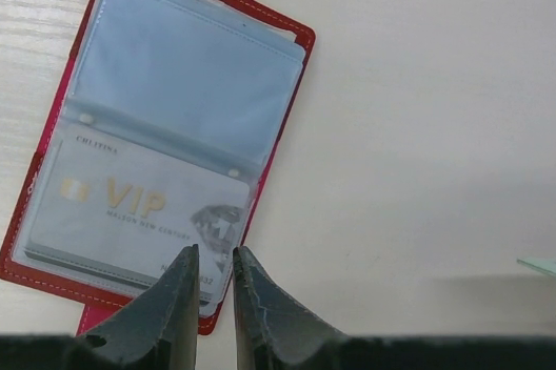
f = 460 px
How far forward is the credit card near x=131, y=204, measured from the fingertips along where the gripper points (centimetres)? Roughly 5 centimetres
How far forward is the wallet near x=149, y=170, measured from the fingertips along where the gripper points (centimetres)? Roughly 6 centimetres
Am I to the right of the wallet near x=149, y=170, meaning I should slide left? Yes
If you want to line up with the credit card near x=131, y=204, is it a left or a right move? Left
